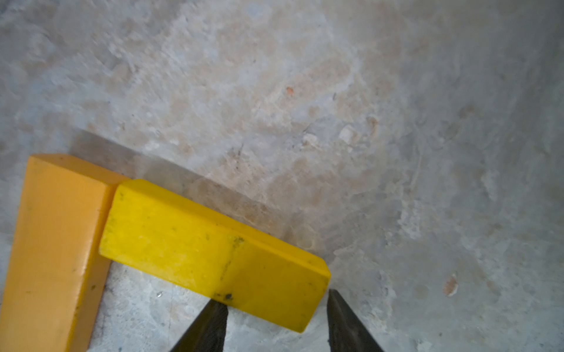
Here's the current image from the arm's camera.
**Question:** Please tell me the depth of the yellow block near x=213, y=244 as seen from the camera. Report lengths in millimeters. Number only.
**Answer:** 77

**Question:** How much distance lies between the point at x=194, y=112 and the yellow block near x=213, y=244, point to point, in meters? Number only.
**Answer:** 0.054

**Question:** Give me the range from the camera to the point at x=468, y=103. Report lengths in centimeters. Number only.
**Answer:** 9.2

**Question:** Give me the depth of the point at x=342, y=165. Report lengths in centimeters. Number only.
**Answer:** 9.3

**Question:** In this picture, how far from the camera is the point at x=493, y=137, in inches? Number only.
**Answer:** 3.7

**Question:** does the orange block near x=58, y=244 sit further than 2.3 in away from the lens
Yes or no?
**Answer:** Yes

